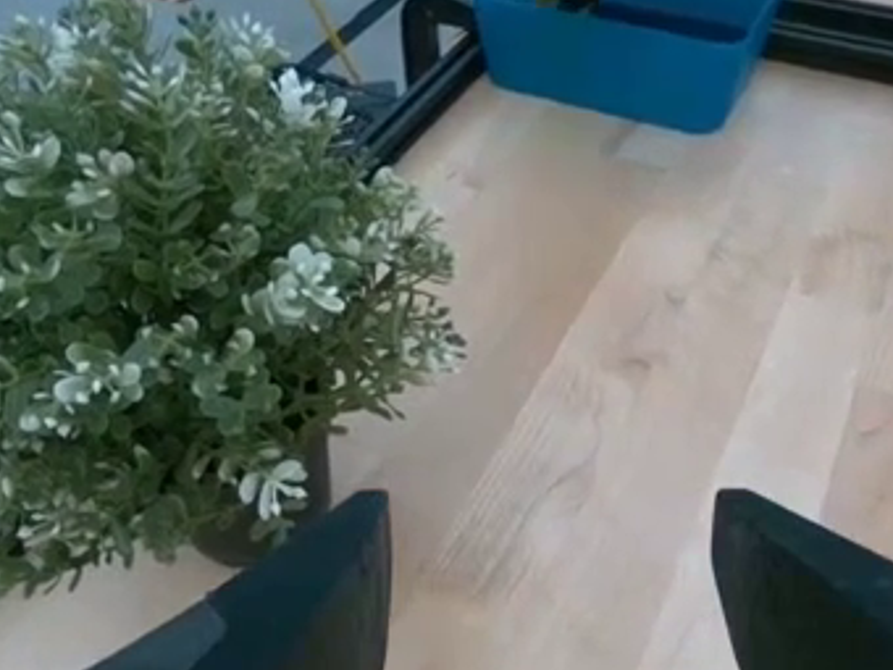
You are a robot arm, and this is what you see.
how much do we translate the arm in the plane normal to the approach direction to target the plant
Left: 0.103 meters / up: 0.002 meters
Work out how far the plant is from the camera's viewpoint.
0.228 meters
